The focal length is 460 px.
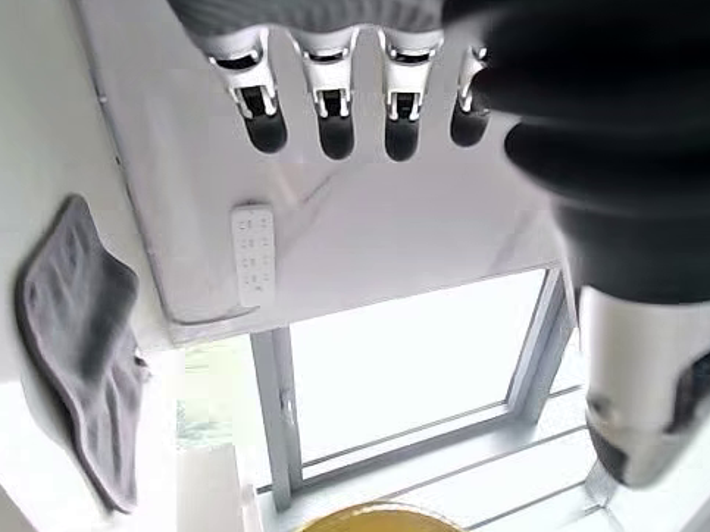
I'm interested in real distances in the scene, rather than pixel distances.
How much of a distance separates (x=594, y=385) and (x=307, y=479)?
5.797ft

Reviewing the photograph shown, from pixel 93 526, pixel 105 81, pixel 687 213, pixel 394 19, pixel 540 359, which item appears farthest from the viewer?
pixel 540 359

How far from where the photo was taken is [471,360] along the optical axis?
62.20 inches

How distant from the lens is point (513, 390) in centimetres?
174.4

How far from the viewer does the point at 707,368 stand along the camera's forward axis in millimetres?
65

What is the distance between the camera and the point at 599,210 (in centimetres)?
6.0

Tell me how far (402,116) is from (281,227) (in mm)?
680

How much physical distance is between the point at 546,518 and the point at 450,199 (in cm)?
175.3

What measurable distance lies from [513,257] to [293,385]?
76.1cm

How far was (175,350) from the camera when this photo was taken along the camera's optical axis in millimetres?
827

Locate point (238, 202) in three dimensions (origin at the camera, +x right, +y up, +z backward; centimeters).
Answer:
(-19.3, 10.6, -77.9)

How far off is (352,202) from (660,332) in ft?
2.577

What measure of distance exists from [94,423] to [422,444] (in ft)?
5.242

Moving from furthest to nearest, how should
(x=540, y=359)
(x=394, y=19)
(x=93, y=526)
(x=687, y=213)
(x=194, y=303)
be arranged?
1. (x=540, y=359)
2. (x=194, y=303)
3. (x=93, y=526)
4. (x=394, y=19)
5. (x=687, y=213)

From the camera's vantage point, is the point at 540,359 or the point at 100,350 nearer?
the point at 100,350

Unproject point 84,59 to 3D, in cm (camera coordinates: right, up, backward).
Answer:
(-30.4, 23.4, -54.9)

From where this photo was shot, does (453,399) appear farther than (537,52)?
Yes

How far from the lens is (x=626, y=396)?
71 mm

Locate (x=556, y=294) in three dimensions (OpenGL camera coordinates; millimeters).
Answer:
(645, -94, -1419)

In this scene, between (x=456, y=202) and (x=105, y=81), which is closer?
(x=105, y=81)

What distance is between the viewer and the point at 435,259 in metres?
0.969

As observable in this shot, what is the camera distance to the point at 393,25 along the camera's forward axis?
0.263 feet

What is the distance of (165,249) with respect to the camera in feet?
2.586
